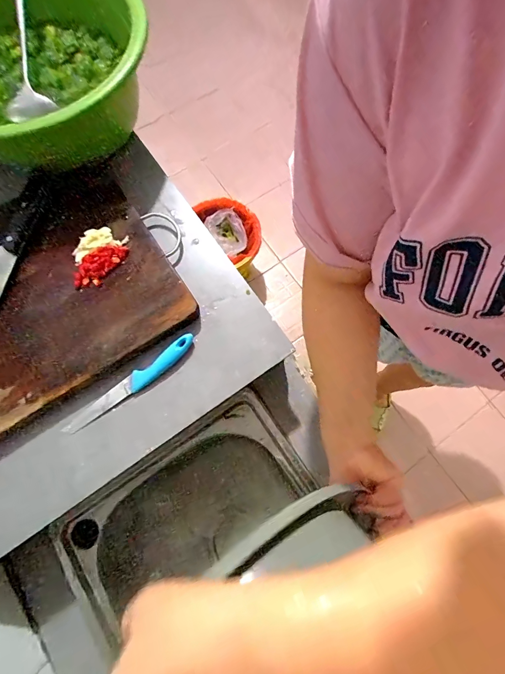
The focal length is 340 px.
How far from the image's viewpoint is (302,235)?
0.955 ft

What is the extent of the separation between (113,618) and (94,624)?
0.99 inches

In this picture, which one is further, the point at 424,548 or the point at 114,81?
the point at 114,81

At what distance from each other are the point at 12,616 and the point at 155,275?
1.594ft

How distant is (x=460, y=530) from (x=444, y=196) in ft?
0.62

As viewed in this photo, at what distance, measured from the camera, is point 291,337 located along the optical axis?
1.23 meters

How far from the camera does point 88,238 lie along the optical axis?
18.28 inches

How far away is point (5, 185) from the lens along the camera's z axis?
532mm

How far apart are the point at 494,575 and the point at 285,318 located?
3.609 ft

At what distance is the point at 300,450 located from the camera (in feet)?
1.77

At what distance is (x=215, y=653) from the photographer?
175 mm

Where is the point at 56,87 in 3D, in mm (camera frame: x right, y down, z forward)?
(-277, -355, 491)

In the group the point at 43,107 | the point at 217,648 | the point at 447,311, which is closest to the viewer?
the point at 217,648

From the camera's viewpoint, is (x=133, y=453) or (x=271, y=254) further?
(x=271, y=254)

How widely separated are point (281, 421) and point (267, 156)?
1.06m

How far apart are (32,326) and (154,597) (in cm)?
37.0

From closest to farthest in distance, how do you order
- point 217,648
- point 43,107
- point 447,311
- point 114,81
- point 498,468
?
point 217,648
point 447,311
point 114,81
point 43,107
point 498,468

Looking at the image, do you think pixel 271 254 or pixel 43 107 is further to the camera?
pixel 271 254

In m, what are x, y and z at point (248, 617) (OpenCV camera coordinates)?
(-0.002, 0.148, 0.182)

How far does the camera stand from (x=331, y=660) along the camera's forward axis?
0.545ft

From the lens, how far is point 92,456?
1.427 feet

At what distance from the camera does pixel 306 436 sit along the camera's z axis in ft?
1.79

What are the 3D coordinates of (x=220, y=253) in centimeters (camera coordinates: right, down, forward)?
(-4.6, -12.4, 49.9)
